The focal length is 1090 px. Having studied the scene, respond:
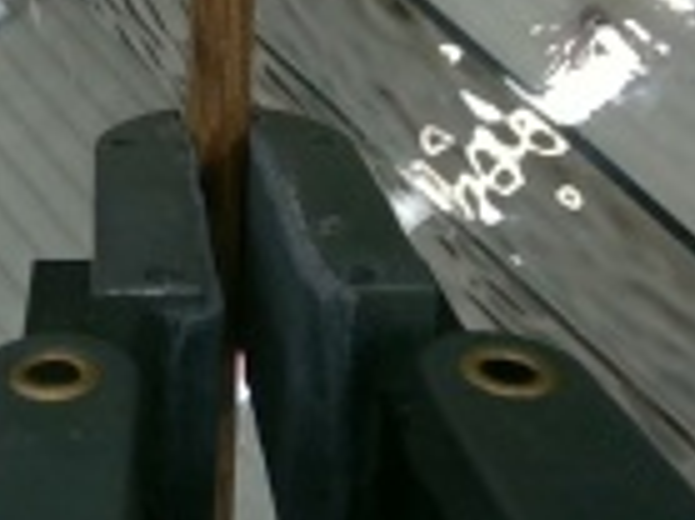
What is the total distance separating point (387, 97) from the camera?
28.2cm

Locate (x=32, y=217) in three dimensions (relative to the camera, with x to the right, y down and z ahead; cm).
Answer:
(-8.8, -1.1, 29.5)

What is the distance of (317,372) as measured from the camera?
8.0cm

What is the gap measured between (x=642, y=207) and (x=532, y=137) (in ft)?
0.090

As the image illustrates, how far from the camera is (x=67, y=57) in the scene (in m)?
0.315

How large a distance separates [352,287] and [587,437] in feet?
0.059

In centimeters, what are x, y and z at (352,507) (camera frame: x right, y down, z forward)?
(0.0, 1.8, 8.2)

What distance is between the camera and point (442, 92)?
260mm

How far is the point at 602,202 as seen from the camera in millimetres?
238

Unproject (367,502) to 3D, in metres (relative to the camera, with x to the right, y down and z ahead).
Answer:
(0.001, 0.017, 0.082)

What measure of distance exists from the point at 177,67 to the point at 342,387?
0.228m

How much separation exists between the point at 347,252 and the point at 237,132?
0.022 metres

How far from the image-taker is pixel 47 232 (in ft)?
0.964

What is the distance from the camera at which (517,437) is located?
68mm

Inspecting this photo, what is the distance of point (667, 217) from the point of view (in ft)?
0.744

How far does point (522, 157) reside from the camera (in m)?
0.252
